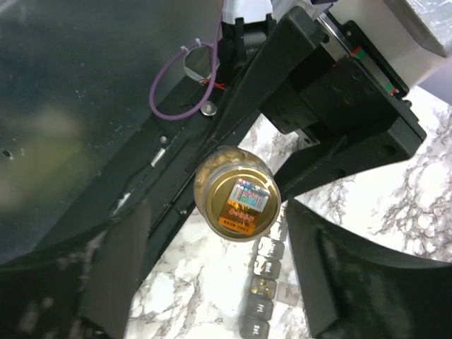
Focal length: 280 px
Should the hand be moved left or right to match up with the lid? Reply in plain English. Relative to my fingers, the lid is on my right.
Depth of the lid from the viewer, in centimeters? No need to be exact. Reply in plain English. In this image, the depth of the lid is roughly 13 cm.
